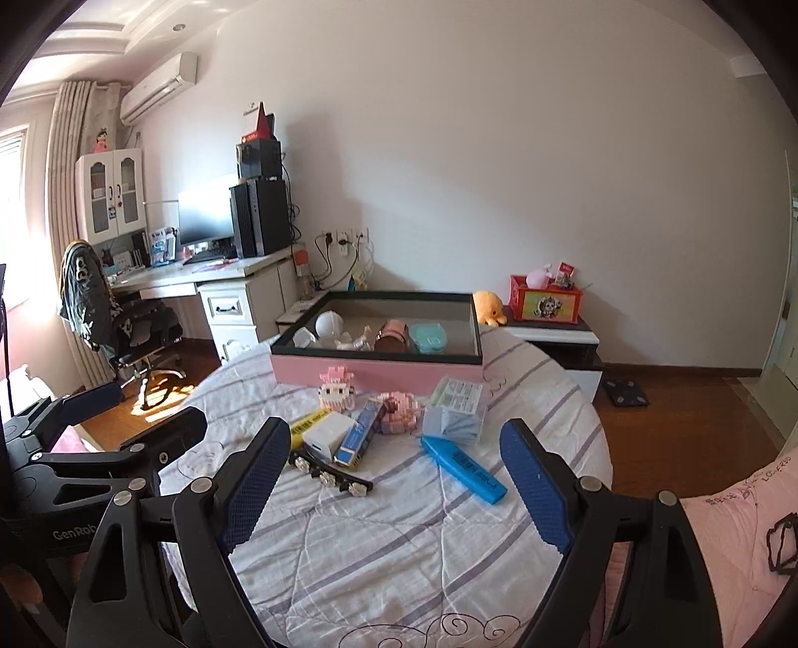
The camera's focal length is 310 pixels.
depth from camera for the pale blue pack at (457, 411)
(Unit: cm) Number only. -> 28.5
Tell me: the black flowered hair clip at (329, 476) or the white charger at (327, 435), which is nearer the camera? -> black flowered hair clip
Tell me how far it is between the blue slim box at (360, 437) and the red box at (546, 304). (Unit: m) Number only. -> 1.260
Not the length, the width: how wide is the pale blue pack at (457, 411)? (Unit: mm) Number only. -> 56
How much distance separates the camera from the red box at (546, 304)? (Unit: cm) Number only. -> 127.8
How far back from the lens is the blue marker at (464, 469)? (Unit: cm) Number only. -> 25.4
